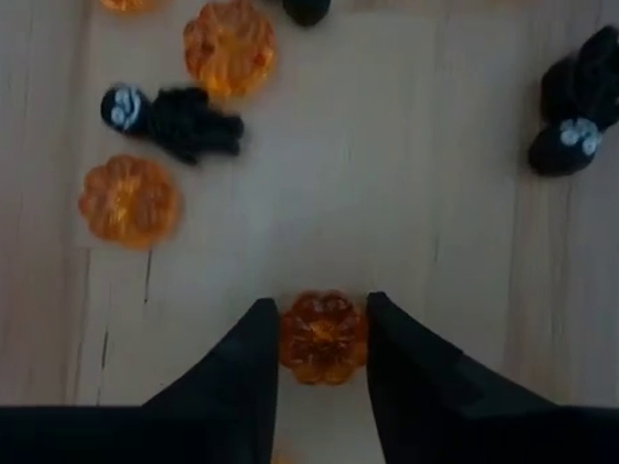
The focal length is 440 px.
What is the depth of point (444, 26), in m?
0.112
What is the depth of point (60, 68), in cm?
11.8
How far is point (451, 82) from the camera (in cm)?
11.1
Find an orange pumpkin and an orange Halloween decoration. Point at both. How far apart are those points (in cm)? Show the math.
Orange pumpkin: pixel (230, 39), depth: about 10.9 cm
Orange Halloween decoration: pixel (129, 202), depth: about 11.1 cm
Difference in the image plane: about 4.8 cm
Depth difference = 11.1 - 10.9 = 0.2 cm
Total distance = sqrt(difference in the image plane^2 + depth difference^2) = sqrt(4.8^2 + 0.2^2) = 4.8 cm
